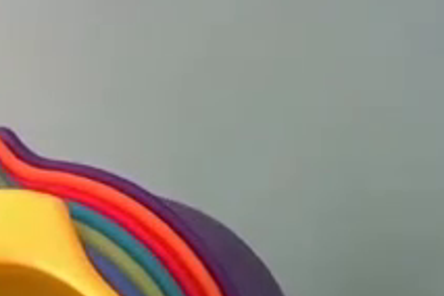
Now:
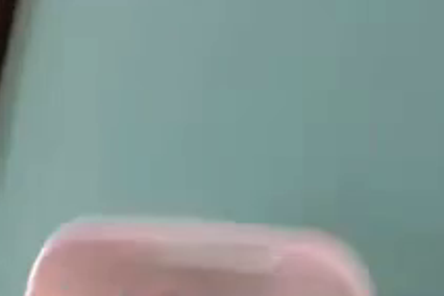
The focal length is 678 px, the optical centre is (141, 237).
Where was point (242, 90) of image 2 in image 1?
hidden
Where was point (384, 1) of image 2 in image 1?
[194, 76]
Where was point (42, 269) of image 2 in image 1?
out of view
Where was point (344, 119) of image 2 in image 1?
[196, 199]
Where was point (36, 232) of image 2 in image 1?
out of view
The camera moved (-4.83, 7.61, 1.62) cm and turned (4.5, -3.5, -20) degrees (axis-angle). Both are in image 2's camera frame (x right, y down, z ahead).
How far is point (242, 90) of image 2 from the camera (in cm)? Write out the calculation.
Same point in image 1: hidden, so can't triangulate
Depth ≈ 34.7 cm
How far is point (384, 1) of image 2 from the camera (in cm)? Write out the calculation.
Same point in image 1: (194, 76)
Lens distortion: small
Corrected for the turn = (194, 76) rotated by (-4.5, 3.5, 20) degrees = (277, 164)
Disparity in y = 164 - 1 = 163 px
Pixels from centre = 164 - 237 = -73 px
Depth = (focal length × move down - pixels from centre × move ahead) / disparity = (678 × 7.61 - (-73) × 1.62) / 163 = (5159.58 - (-118.26)) / 163 = 5277.84 / 163 = 32.4 cm
